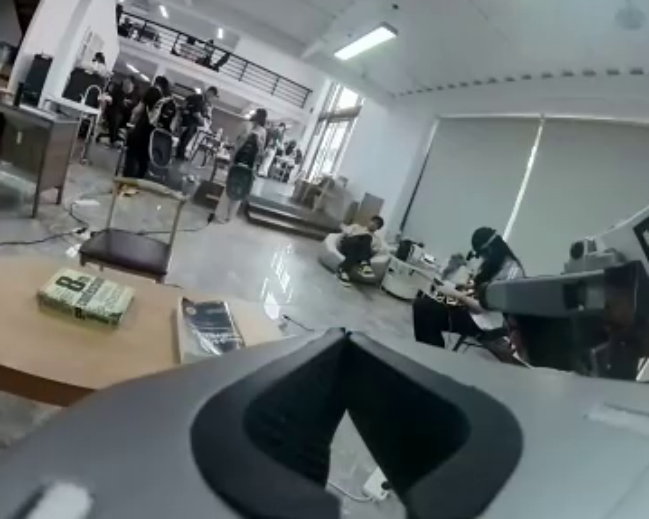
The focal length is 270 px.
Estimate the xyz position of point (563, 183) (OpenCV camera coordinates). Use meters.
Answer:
(2.505, -0.683, 2.197)

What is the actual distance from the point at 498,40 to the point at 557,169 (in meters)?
1.512

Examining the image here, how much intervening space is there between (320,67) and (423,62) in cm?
176.6

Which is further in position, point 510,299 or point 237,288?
point 237,288

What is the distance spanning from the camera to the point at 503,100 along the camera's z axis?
8.479 feet

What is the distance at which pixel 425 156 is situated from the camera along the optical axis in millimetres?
3963

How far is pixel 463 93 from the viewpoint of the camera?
309.4 centimetres

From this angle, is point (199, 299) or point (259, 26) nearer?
point (199, 299)

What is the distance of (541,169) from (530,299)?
10.833 ft

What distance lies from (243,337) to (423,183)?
12.633ft

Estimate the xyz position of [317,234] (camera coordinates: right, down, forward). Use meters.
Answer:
(-0.125, -0.419, 4.582)

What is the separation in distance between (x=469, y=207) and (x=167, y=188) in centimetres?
335.8

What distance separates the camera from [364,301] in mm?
2816

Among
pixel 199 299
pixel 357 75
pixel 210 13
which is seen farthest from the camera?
pixel 357 75

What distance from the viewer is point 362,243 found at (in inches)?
123.02

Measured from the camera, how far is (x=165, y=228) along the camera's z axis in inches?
100.79

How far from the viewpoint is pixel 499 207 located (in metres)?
2.856

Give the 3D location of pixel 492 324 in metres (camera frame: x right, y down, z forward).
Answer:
(1.092, 0.470, 1.646)

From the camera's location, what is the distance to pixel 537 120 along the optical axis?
7.850ft

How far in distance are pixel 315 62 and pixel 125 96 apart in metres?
3.152

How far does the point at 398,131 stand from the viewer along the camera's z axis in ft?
14.029

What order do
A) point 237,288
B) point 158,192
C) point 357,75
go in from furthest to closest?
point 357,75, point 237,288, point 158,192

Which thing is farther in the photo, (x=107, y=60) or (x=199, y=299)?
(x=107, y=60)
